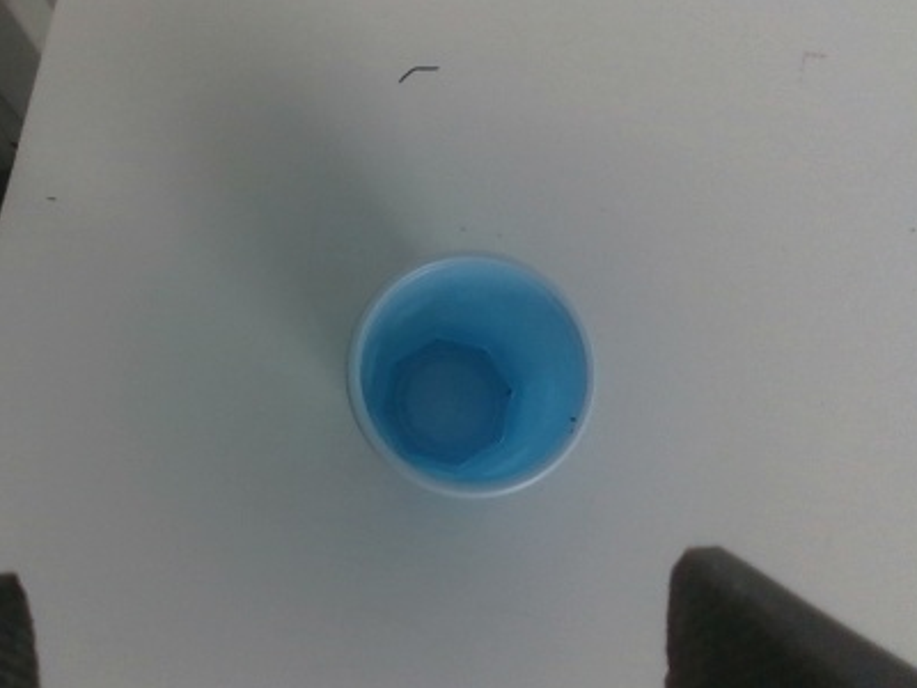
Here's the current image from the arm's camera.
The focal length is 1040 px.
(1) With respect to the gripper, is the cup near (475, 372) located on the left or on the right?
Solution: right
(2) Given the gripper's current pointing direction, how far ahead of the fingertips is the cup near (475, 372)? (in cm) Round it.
Solution: 26 centimeters
